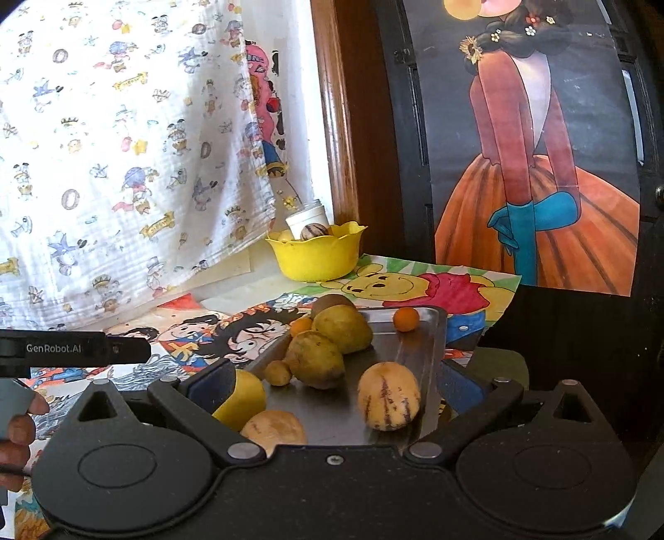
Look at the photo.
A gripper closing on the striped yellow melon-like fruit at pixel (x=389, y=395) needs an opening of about 1.8 inches.
